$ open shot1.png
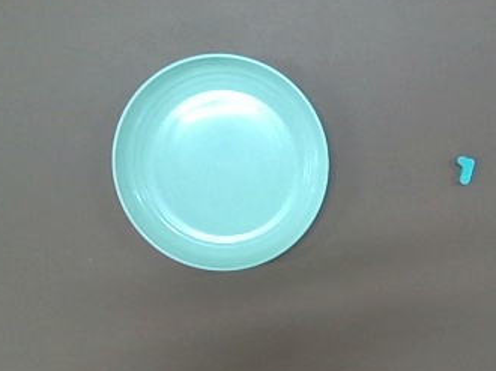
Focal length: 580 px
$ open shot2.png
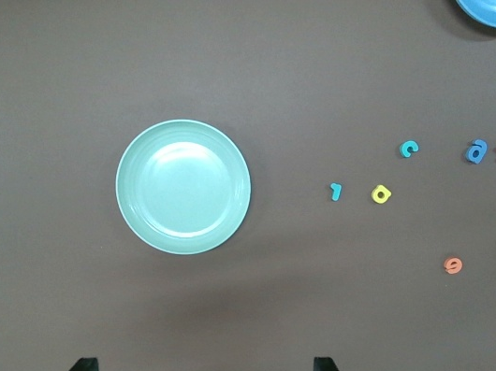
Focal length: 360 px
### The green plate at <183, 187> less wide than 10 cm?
No

